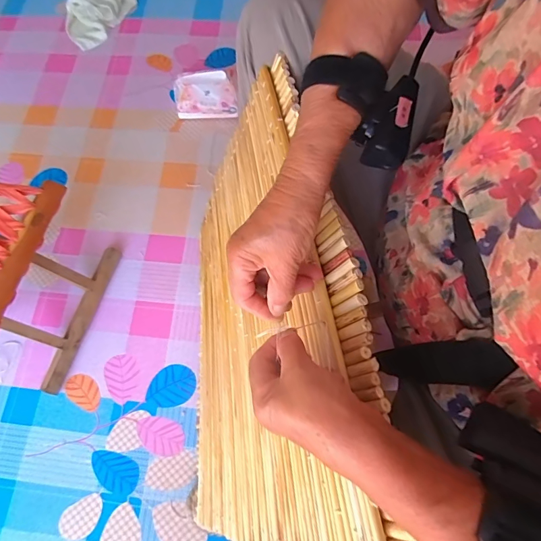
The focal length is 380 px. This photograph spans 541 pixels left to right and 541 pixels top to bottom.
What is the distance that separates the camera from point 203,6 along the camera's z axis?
0.945m

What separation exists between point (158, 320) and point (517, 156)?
2.000ft

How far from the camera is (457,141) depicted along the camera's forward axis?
27.5cm

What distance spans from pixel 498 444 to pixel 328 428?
0.322ft

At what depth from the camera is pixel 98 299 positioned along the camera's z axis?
69.2 centimetres

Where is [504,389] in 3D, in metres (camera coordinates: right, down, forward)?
(0.152, 0.078, 0.275)

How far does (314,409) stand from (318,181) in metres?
0.157

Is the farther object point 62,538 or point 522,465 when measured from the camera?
point 62,538

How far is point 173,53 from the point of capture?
0.899 m

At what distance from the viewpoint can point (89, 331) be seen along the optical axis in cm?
67.6

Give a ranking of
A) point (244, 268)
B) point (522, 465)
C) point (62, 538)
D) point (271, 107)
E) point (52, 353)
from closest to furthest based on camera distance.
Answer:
point (522, 465), point (244, 268), point (271, 107), point (62, 538), point (52, 353)

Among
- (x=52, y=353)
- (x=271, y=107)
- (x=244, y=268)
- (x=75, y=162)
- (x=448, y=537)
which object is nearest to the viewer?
(x=448, y=537)

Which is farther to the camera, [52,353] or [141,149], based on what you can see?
[141,149]

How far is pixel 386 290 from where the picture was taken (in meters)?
0.355

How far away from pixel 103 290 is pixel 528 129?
0.674 meters

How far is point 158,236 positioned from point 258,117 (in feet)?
1.295

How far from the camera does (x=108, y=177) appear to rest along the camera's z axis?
31.45 inches

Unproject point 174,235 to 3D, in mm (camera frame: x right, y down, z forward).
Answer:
(-202, -73, 766)

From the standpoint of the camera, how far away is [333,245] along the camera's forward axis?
13.32 inches

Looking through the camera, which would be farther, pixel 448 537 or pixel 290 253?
pixel 290 253

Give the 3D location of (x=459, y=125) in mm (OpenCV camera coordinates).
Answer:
(129, -101, 280)

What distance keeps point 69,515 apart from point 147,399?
0.660ft

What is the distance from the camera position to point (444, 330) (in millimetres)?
308
